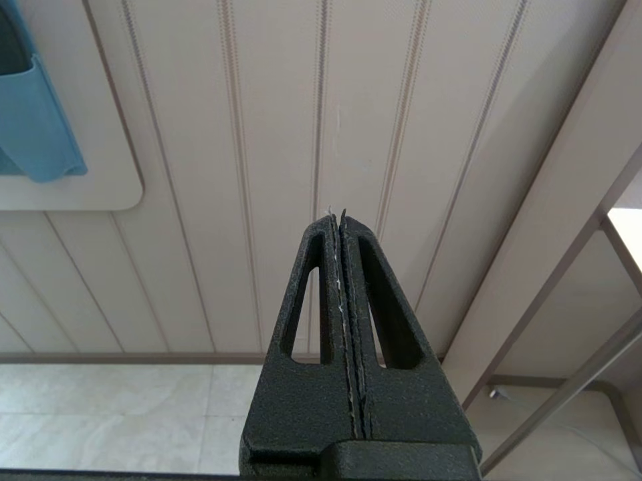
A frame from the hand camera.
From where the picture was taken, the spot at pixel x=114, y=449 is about 0.970 m away.
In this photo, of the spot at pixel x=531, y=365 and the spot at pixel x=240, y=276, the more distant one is the spot at pixel x=531, y=365.
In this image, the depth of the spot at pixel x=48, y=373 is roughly 1.078 m.
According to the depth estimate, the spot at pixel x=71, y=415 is 1.014 m from the camera.
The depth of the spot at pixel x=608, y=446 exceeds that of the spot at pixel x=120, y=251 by 0.229 m.
